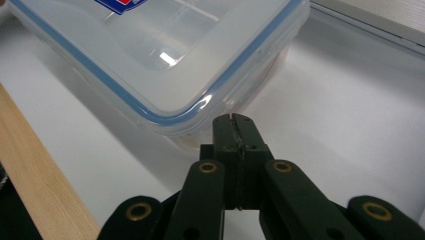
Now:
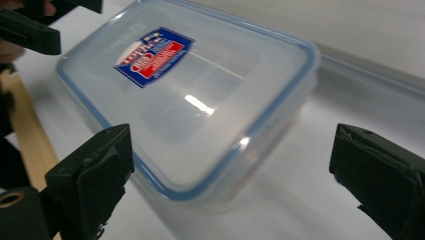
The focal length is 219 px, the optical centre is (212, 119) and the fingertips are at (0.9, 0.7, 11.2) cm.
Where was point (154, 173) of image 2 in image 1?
[138, 99]
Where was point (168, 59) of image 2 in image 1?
out of view
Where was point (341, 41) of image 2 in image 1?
out of view
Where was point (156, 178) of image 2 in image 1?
[140, 104]
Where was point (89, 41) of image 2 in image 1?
out of view
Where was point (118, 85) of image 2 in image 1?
[91, 13]
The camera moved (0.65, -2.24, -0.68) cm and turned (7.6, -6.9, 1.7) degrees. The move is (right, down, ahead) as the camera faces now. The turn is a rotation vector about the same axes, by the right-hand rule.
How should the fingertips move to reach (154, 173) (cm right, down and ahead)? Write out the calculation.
Match in image 1: (138, 99)
Lens distortion: small
Corrected for the turn = (138, 99) rotated by (-7.6, 6.9, -1.7) degrees = (166, 130)
Shift in y = 130 - 173 = -43 px
Pixels from centre = 130 - 119 = 11 px
Depth = (focal length × move down - pixels from centre × move ahead) / shift = (219 × (-2.24) - 11 × (-0.68)) / (-43) = (-490.56 - (-7.48)) / (-43) = -483.08 / (-43) = 11.2 cm
Right of the camera = (x - centre x) × depth / focal length = (154 - 212) × 11.2 / 219 = -3.0 cm
Down from the camera = (y - centre y) × depth / focal length = (173 - 119) × 11.2 / 219 = 2.8 cm
From the fingertips = (right, down, depth) - fingertips = (-3.0, 2.8, 11.2) - (0.9, 0.7, 11.2) = (-3.9, 2.1, 0.0) cm
Between the fingers? no
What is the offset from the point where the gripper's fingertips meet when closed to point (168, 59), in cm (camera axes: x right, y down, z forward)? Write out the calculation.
Match in image 1: out of view, so can't triangulate
Estimated depth ≈ 15.7 cm
Right of the camera = (x - centre x) × depth / focal length = (168 - 212) × 15.7 / 219 = -3.2 cm
Down from the camera = (y - centre y) × depth / focal length = (59 - 119) × 15.7 / 219 = -4.3 cm
From the fingertips = (right, down, depth) - fingertips = (-3.2, -4.3, 15.7) - (0.9, 0.7, 11.2) = (-4.1, -5.0, 4.5) cm
Between the fingers? no
